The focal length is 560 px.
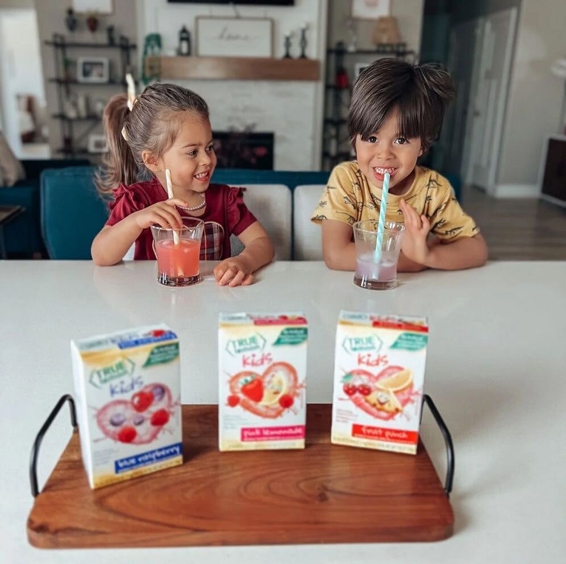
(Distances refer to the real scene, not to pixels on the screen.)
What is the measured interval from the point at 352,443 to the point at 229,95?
5321mm

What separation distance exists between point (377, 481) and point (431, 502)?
5 cm

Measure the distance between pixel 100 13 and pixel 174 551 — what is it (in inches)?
234

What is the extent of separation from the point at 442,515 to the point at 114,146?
141 centimetres

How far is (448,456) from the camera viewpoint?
1.81 ft

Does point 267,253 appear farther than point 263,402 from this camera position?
Yes

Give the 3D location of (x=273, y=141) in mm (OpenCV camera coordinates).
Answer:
(-99, -1400, 5637)

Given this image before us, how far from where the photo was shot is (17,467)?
1.87 feet

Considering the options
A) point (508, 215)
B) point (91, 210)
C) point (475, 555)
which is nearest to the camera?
point (475, 555)

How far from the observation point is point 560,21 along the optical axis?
229 inches

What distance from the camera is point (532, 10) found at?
575 centimetres

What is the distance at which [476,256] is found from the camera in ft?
4.11

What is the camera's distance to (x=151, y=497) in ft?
1.69

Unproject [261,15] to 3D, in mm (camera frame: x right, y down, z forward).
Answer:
(-201, -2513, 5312)

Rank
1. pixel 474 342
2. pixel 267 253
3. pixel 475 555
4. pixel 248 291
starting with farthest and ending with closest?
pixel 267 253
pixel 248 291
pixel 474 342
pixel 475 555

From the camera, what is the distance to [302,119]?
5.57m

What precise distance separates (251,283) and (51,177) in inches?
61.4

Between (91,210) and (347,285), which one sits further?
(91,210)

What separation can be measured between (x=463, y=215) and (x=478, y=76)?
6181mm

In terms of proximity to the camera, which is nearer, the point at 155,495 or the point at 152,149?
the point at 155,495

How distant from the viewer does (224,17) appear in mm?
5301

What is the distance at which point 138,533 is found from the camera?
1.57 ft

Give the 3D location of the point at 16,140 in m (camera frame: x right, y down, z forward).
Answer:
(-4.27, -2.26, 9.04)
